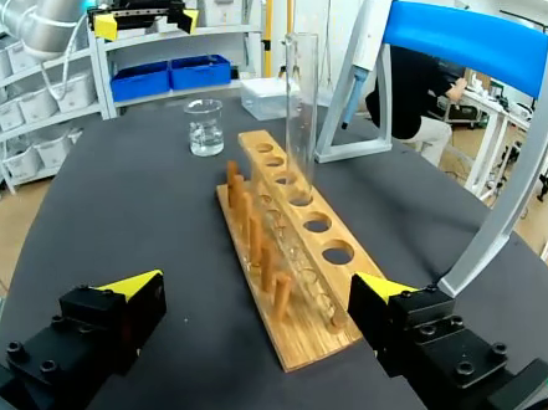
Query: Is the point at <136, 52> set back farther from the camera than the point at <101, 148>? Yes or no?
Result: yes
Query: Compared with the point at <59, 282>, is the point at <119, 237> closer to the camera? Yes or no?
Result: no
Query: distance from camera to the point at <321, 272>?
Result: It's about 15.5cm away.
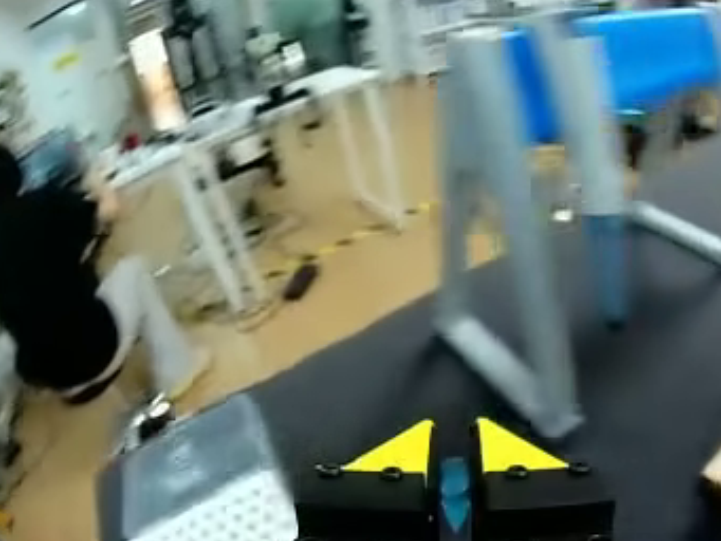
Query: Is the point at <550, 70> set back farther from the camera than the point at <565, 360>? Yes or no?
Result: no
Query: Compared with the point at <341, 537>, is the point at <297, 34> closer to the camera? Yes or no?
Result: no
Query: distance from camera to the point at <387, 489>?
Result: It's about 8.2cm away.
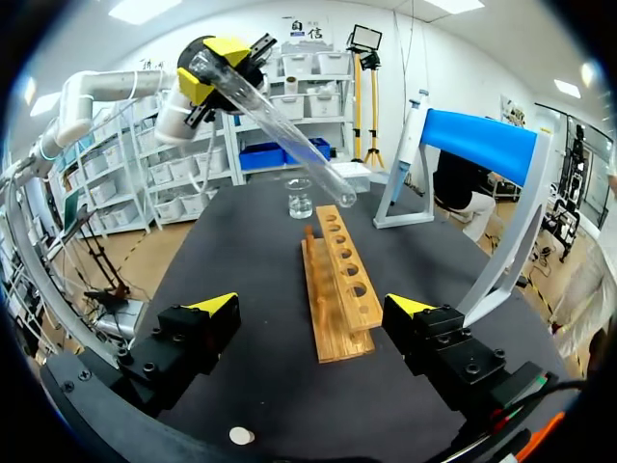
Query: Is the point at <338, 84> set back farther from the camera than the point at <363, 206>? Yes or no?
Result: yes
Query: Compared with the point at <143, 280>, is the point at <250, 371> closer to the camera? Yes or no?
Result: yes
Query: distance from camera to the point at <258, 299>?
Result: It's about 29.6cm away.
